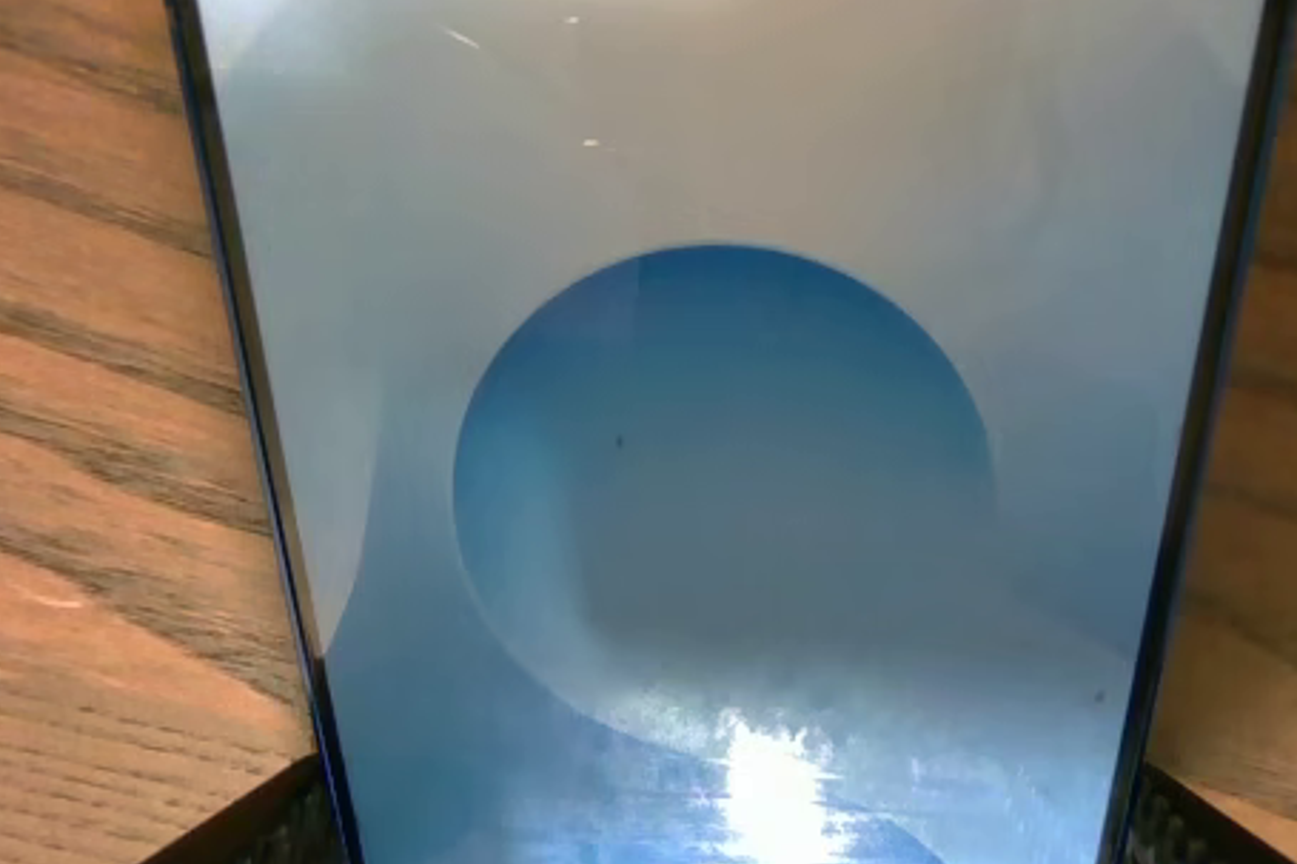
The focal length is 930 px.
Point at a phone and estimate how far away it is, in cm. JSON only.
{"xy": [734, 263], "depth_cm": 7.1}
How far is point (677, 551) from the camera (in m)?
0.08
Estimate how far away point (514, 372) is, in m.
0.07
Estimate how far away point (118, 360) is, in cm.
7.8
